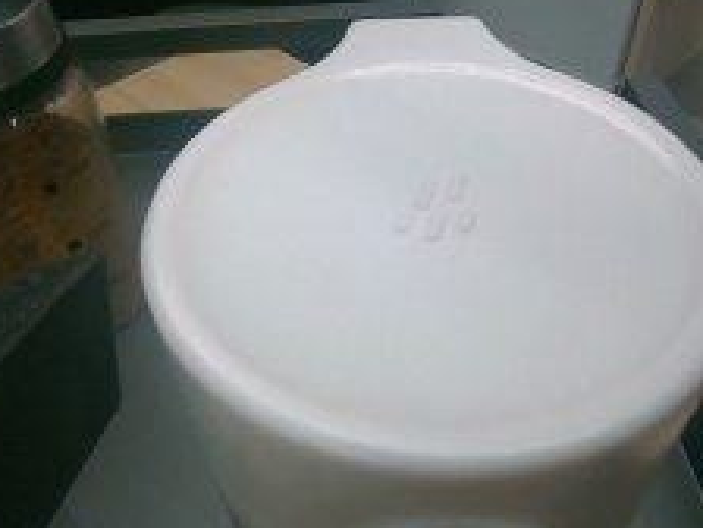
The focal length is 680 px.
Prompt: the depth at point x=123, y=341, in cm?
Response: 22.5

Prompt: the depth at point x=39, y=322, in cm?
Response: 7.5

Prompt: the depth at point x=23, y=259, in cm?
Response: 19.0

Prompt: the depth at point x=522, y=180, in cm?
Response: 7.2

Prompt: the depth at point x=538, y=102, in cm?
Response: 8.2

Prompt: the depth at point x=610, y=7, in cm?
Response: 147.8

